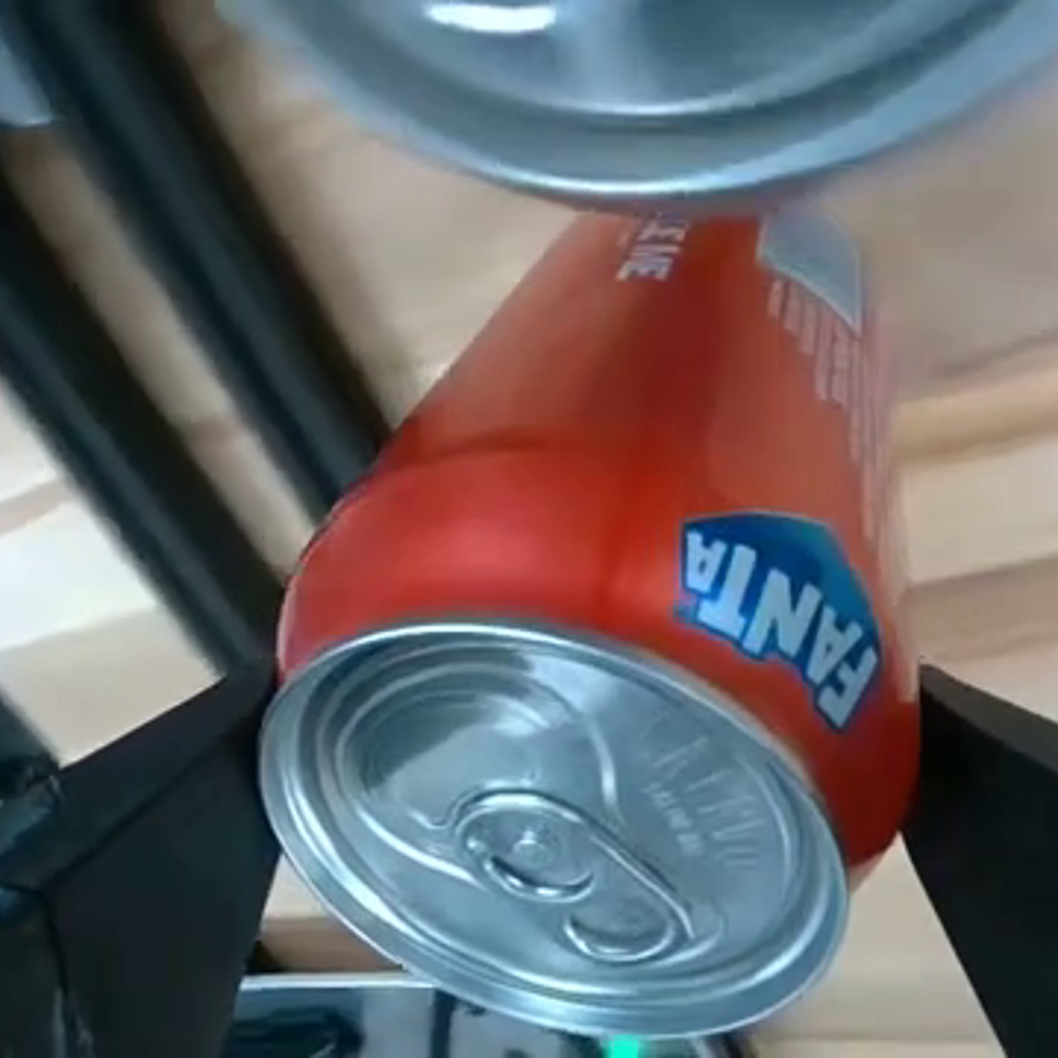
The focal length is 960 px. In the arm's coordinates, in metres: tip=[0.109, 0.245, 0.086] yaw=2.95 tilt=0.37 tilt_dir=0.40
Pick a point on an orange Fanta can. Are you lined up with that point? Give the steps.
Orange Fanta can: pixel (603, 733)
Where the gripper would land: (592, 705)
Offset right in the picture ~ 0.006 m
Offset up in the picture ~ 0.020 m (measured parallel to the ground, though from here the point appears below the landing spot)
Picture right, in the arm's axes = (cos(yaw), sin(yaw)) = (cos(2.95), sin(2.95)) = (-0.982, 0.190)
Picture up, in the arm's axes = (-sin(yaw), cos(yaw)) = (-0.190, -0.982)
Move = offset right * picture right + offset up * picture up = 0.006 * (-0.982, 0.190) + 0.020 * (-0.190, -0.982) = (-0.010, -0.019) m
Goal = tip + move = (0.109, 0.245) + (-0.010, -0.019) = (0.099, 0.226) m
Length of the move = sqrt((-0.010)**2 + (-0.019)**2) = 0.021 m
Lined up (within 0.02 m)? 0.021 >= 0.02, so no
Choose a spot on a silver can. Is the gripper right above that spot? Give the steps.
Silver can: pixel (630, 74)
Where the gripper would land: (592, 705)
Offset right in the picture ~ 0.006 m
Offset up in the picture ~ 0.068 m
Picture right, in the arm's axes = (cos(yaw), sin(yaw)) = (cos(2.95), sin(2.95)) = (-0.982, 0.190)
Picture up, in the arm's axes = (-sin(yaw), cos(yaw)) = (-0.190, -0.982)
Move = offset right * picture right + offset up * picture up = 0.006 * (-0.982, 0.190) + 0.068 * (-0.190, -0.982) = (-0.019, -0.066) m
Goal = tip + move = (0.109, 0.245) + (-0.019, -0.066) = (0.090, 0.179) m
Length of the move = sqrt((-0.019)**2 + (-0.066)**2) = 0.069 m
Lined up (within 0.02 m)? 0.069 >= 0.02, so no
